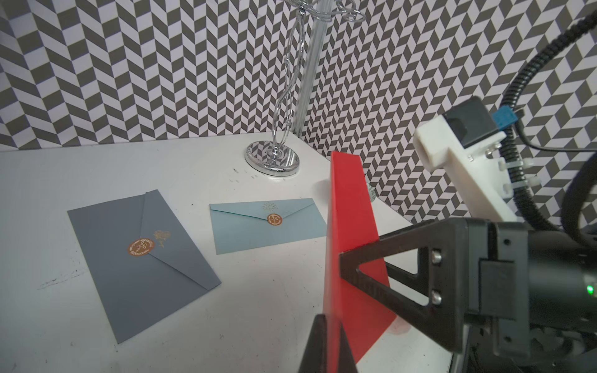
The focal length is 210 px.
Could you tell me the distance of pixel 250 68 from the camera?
57.6 centimetres

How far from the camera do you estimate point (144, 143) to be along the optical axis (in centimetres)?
47.1

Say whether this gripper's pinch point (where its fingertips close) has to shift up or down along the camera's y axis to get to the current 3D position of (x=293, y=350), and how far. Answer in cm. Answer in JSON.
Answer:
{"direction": "down", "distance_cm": 12.9}

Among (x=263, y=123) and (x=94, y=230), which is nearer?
(x=94, y=230)

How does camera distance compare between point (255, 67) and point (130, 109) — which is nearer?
point (130, 109)

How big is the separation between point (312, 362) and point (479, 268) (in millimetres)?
98

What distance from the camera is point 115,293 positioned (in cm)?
25.3

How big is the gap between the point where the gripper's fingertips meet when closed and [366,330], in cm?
6.2

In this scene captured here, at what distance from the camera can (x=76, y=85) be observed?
0.37 metres

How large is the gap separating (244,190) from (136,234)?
7.73 inches

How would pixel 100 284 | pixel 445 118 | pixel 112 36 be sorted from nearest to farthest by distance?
pixel 445 118 → pixel 100 284 → pixel 112 36

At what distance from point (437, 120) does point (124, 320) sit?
0.37 metres

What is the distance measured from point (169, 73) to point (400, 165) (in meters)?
0.62

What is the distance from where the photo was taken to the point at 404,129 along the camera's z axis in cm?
58.6

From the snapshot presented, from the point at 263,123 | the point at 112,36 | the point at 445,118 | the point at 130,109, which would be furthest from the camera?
the point at 263,123

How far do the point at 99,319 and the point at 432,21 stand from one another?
768mm

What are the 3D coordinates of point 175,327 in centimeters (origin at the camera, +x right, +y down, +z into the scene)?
(-16.8, 14.1, 24.6)

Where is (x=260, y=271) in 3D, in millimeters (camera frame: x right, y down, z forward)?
(-89, 106, 331)

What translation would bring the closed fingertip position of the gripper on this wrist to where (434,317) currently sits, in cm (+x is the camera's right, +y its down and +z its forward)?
(6.3, 0.8, 1.6)

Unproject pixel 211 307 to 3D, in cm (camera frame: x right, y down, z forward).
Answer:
(-13.8, 13.2, 27.3)

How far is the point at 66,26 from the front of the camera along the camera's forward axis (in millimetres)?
334

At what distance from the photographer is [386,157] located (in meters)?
0.64

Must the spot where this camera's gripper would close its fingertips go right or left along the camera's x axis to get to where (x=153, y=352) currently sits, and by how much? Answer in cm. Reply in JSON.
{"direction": "left", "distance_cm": 17.7}

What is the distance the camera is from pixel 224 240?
35.1 cm

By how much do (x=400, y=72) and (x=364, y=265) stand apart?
570 millimetres

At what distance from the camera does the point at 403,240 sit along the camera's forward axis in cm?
12.6

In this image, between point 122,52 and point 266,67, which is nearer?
point 122,52
